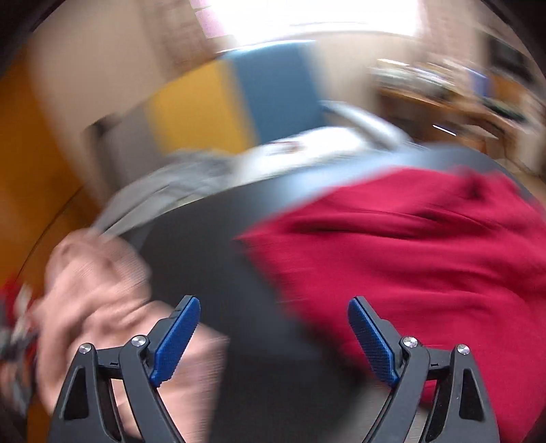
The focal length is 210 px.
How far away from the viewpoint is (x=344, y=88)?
0.811m

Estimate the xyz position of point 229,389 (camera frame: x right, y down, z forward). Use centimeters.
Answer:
(-3.3, 12.0, 12.9)

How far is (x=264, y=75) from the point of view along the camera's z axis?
56.5cm

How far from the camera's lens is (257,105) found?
619 millimetres

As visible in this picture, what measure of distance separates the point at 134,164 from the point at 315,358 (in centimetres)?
97.6

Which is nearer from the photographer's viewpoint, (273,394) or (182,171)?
(273,394)

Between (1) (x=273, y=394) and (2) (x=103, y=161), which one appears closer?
(1) (x=273, y=394)

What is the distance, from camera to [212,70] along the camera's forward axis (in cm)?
53.7

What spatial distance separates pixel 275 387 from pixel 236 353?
0.044 metres

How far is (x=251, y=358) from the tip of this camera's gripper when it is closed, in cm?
6.6

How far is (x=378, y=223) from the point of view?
0.184 meters

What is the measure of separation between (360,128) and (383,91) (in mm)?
689

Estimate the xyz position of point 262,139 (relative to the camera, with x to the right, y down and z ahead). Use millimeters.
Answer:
(-31, -336, 683)

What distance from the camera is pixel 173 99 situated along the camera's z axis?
1.883 ft

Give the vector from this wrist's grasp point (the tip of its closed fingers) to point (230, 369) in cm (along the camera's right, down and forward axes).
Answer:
(-3.4, 7.2, 1.2)

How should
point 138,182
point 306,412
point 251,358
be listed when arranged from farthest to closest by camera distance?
point 138,182, point 251,358, point 306,412

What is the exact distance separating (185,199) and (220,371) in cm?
49.0

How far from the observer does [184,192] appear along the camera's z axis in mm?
536

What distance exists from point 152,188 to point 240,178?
0.263 metres

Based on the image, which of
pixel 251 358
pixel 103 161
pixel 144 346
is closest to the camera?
pixel 144 346

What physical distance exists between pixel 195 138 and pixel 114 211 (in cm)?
37.9

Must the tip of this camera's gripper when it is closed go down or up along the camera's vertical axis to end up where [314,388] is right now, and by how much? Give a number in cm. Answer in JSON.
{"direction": "down", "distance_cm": 7.1}

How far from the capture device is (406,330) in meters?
0.116

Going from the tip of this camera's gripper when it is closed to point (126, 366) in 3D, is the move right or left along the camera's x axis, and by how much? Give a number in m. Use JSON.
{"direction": "left", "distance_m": 0.051}

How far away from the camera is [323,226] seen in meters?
0.208

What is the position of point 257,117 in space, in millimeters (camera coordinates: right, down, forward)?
(-49, -409, 640)

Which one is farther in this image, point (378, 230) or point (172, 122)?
point (172, 122)
